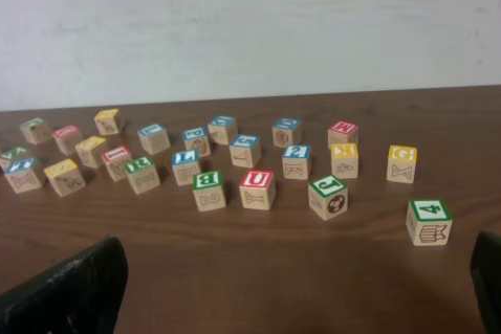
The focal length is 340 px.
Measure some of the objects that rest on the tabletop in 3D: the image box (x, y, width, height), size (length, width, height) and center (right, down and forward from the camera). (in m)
- wooden alphabet block: [407, 200, 45, 46], [0.032, 0.026, 0.030], [0.161, 0.053, 0.298] m
- wooden alphabet block: [308, 176, 40, 45], [0.032, 0.029, 0.031], [0.080, 0.033, 0.347] m

